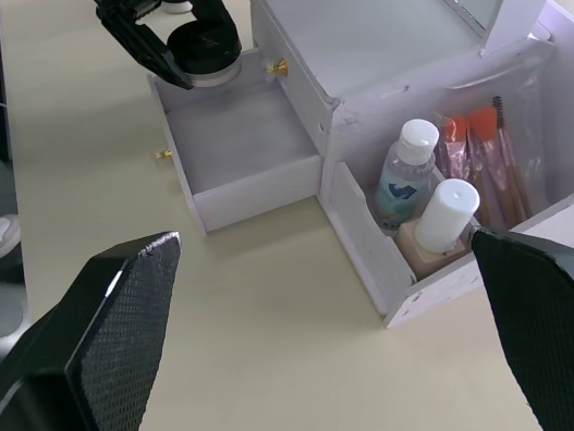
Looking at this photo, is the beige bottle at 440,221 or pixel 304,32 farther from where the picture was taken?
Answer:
Pixel 304,32, by depth.
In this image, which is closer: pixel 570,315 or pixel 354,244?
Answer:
Pixel 570,315 is the nearer one.
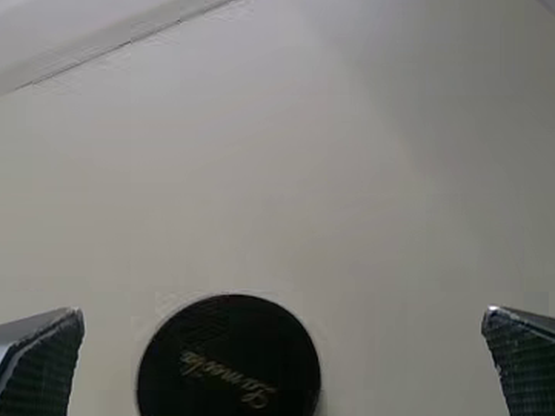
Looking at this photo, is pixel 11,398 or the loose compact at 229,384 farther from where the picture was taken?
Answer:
The loose compact at 229,384, by depth.
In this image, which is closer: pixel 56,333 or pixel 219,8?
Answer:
Pixel 56,333 is the nearer one.
